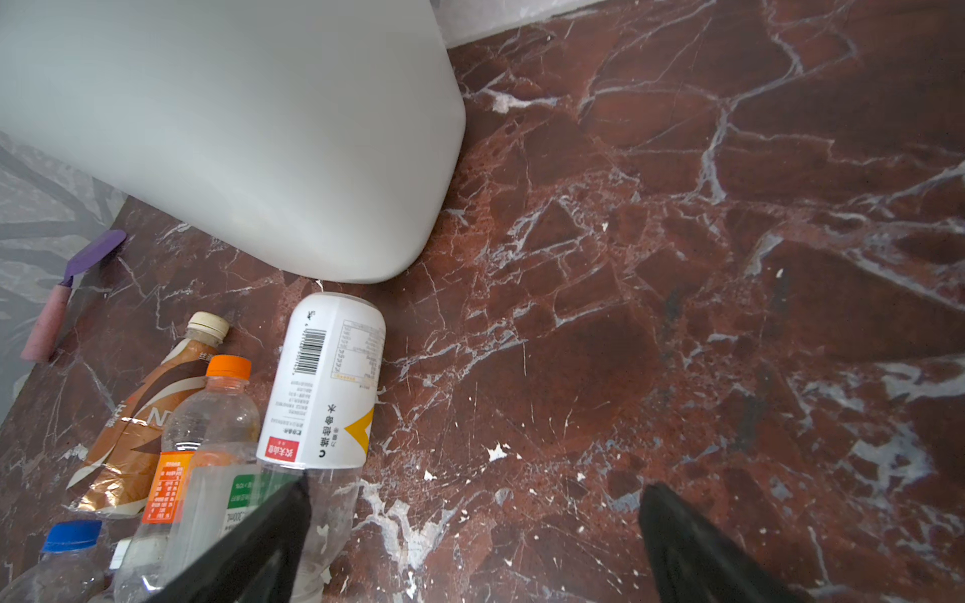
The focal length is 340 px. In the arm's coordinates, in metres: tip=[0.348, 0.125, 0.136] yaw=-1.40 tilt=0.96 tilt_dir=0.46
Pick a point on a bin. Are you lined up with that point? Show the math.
Bin: at (235, 131)
Where the gripper would land if lowered vertically: (547, 484)
Error right in the picture ≈ -0.100 m
Error up in the picture ≈ 0.139 m
Picture right, in the arm's axes = (cos(yaw), sin(yaw)) = (cos(-1.40), sin(-1.40)) = (0.170, -0.985)
Picture up, in the arm's axes = (-sin(yaw), cos(yaw)) = (0.985, 0.170)
Move = error right × picture right + error up × picture up = -0.100 × (0.170, -0.985) + 0.139 × (0.985, 0.170) = (0.120, 0.122) m
Goal = tip + move = (0.348, 0.125) + (0.120, 0.122) = (0.468, 0.247) m
Distance to move = √(0.120² + 0.122²) = 0.171 m
Lined up (within 0.02 m)? 0.171 ≥ 0.02, so no
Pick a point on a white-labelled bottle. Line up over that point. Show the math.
White-labelled bottle: at (323, 386)
Where the gripper would land if lowered vertically: (547, 484)
Error right in the picture ≈ -0.119 m
Error up in the picture ≈ 0.051 m
Picture right, in the arm's axes = (cos(yaw), sin(yaw)) = (cos(-1.40), sin(-1.40)) = (0.170, -0.985)
Picture up, in the arm's axes = (-sin(yaw), cos(yaw)) = (0.985, 0.170)
Move = error right × picture right + error up × picture up = -0.119 × (0.170, -0.985) + 0.051 × (0.985, 0.170) = (0.030, 0.126) m
Goal = tip + move = (0.348, 0.125) + (0.030, 0.126) = (0.378, 0.251) m
Distance to move = √(0.030² + 0.126²) = 0.130 m
Lined up before the move (within 0.02 m)? 0.130 ≥ 0.02, so no
